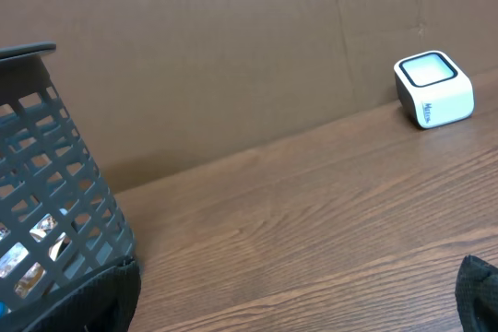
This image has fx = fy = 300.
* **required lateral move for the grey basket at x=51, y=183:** left
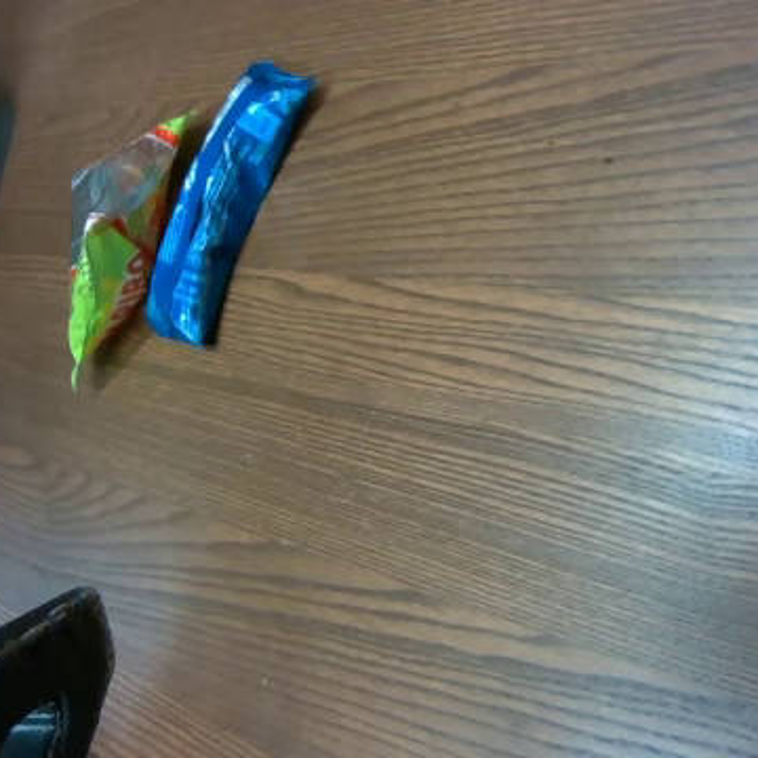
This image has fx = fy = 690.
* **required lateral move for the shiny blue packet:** left
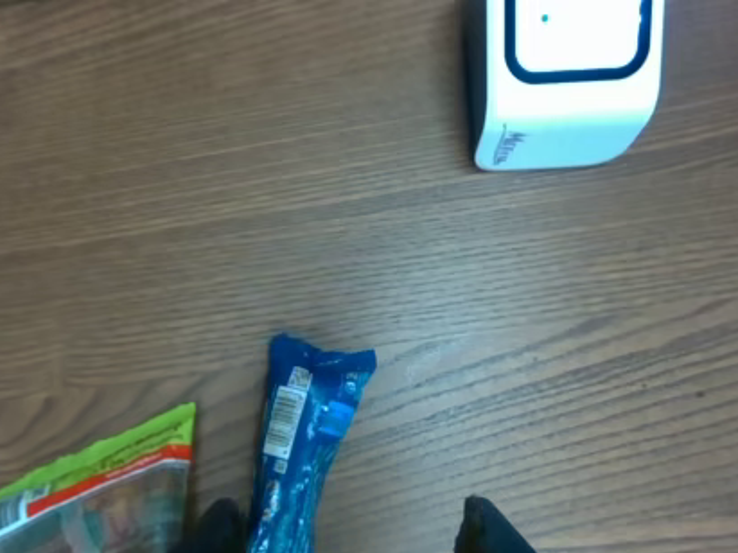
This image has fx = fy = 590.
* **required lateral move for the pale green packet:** left
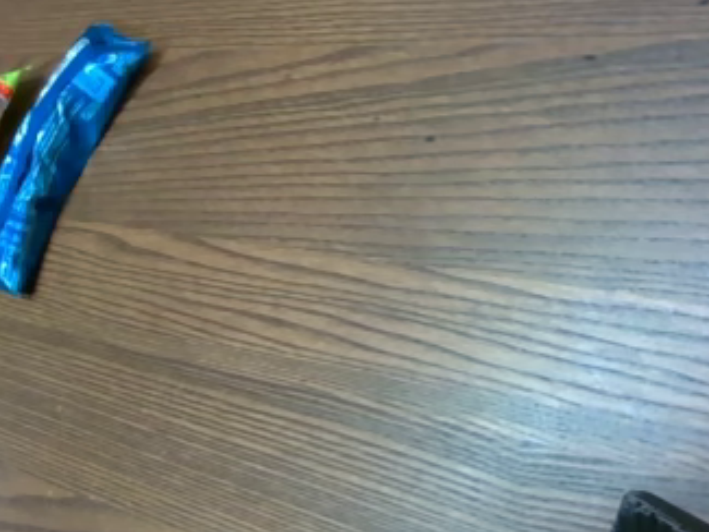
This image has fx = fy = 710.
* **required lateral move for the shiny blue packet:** left
